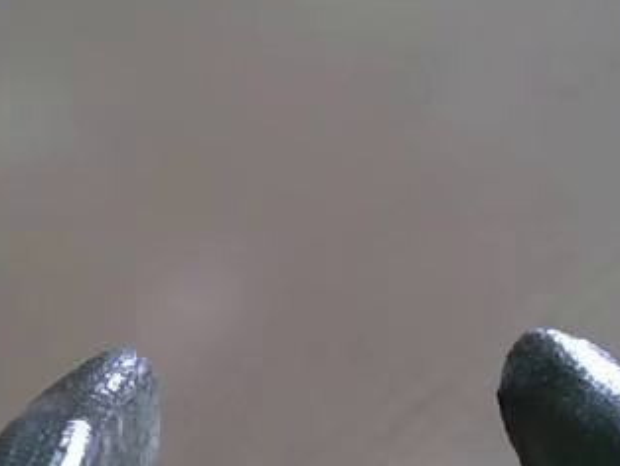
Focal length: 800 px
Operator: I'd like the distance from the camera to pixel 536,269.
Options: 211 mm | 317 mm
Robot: 211 mm
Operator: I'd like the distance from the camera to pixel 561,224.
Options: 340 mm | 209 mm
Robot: 209 mm
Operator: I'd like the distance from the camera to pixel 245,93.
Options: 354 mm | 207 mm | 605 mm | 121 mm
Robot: 207 mm
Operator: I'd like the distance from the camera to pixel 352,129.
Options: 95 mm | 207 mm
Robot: 207 mm
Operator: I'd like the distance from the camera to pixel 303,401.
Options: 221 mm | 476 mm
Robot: 221 mm
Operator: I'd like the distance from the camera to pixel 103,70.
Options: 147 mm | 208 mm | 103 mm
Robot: 208 mm
